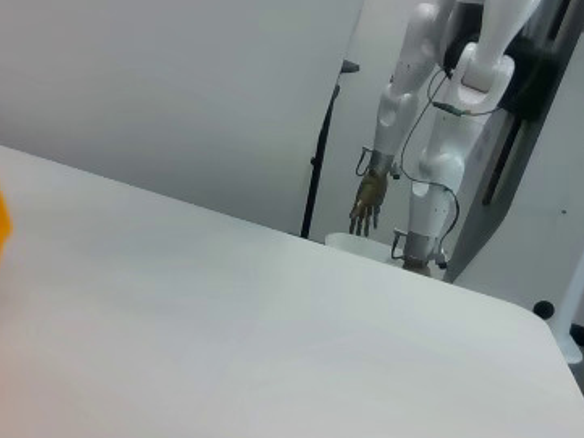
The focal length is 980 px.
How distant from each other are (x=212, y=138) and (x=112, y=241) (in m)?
0.182

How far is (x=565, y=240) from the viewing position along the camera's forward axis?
1.984 m

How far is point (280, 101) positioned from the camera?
2.658ft

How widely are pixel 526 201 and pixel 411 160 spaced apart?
0.335 meters

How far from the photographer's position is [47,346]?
514 millimetres

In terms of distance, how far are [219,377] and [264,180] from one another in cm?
31.6

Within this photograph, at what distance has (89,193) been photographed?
742 mm

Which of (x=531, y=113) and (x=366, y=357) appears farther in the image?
(x=531, y=113)

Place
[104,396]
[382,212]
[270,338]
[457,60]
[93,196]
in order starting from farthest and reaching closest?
1. [382,212]
2. [457,60]
3. [93,196]
4. [270,338]
5. [104,396]

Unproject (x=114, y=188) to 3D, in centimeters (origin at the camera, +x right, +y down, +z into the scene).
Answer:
(-14.0, -2.4, 77.0)

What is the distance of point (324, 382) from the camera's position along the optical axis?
573 mm

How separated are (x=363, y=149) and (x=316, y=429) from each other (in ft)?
6.614

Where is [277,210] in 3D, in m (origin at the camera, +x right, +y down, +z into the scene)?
(-0.012, -0.007, 0.838)

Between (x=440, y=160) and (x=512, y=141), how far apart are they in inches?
8.49

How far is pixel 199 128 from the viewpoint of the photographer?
2.683 ft

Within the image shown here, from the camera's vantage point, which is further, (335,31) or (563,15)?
(563,15)

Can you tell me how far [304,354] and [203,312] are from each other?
68 millimetres

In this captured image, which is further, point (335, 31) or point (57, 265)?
point (335, 31)

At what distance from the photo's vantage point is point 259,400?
530 millimetres

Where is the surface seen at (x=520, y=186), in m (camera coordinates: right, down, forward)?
(0.449, -0.064, 1.971)

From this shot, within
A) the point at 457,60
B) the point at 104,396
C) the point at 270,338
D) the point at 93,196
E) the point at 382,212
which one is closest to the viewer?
the point at 104,396

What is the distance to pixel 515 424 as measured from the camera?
600 mm

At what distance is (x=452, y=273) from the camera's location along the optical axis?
2039mm
